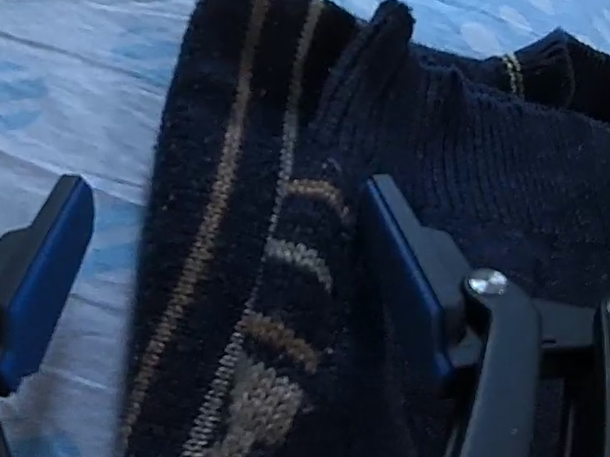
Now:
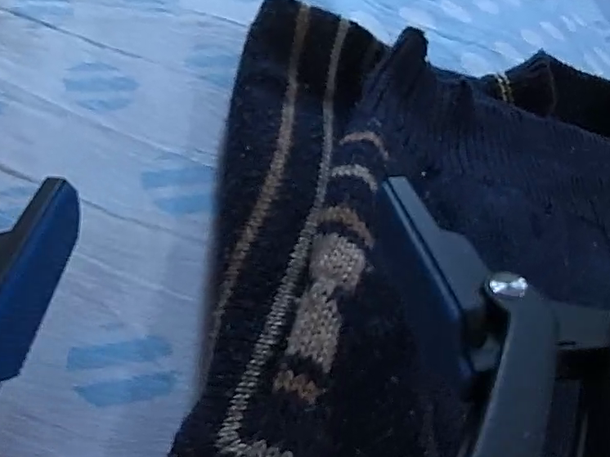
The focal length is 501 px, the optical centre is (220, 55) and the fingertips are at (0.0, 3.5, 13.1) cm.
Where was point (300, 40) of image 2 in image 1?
[256, 29]
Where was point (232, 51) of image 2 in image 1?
[173, 36]
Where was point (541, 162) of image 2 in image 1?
[544, 176]
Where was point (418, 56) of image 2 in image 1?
[400, 40]
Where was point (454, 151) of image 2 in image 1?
[439, 172]
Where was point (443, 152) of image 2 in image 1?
[425, 175]
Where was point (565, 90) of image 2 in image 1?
[584, 79]
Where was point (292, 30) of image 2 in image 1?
[246, 15]
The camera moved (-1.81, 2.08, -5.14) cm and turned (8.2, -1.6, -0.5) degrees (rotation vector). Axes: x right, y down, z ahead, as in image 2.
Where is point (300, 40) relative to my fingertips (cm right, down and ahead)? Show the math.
In image 1: (256, 29)
Lens distortion: small
With the camera's turn undone = (256, 29) rotated by (-8.2, 1.6, 0.5) degrees = (270, 101)
Parallax in y = 101 - 40 = 61 px
Pixels from centre = 101 - 55 = 46 px
Depth = (focal length * move down - pixels from centre * move ahead) / parallax = (501 * 2.08 - 46 * (-5.14)) / 61 = (1042.08 - (-236.44)) / 61 = 1278.52 / 61 = 21.0 cm
Right of the camera = (x - centre x) * depth / focal length = (300 - 220) * 21.0 / 501 = 3.4 cm
Down from the camera = (y - centre y) * depth / focal length = (40 - 55) * 21.0 / 501 = -0.6 cm
Offset = (right, down, depth) - fingertips = (3.4, -0.6, 21.0) - (0.0, 3.5, 13.1) = (3.4, -4.1, 7.9) cm
Would closing now pinch that exact spot? no
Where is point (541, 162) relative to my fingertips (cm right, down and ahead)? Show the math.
In image 1: (544, 176)
Lens distortion: large, but it has little effect on this depth
With the camera's turn undone = (544, 176) rotated by (-8.2, 1.6, 0.5) degrees = (579, 262)
Parallax in y = 262 - 162 = 100 px
Pixels from centre = 262 - 55 = 207 px
Depth = (focal length * move down - pixels from centre * move ahead) / parallax = (501 * 2.08 - 207 * (-5.14)) / 100 = (1042.08 - (-1063.98)) / 100 = 2106.06 / 100 = 21.1 cm
Right of the camera ~ 16.3 cm
Down from the camera ~ 5.4 cm
Offset = (right, down, depth) - fingertips = (16.3, 5.4, 21.1) - (0.0, 3.5, 13.1) = (16.3, 1.9, 8.0) cm
Would closing now pinch that exact spot? no
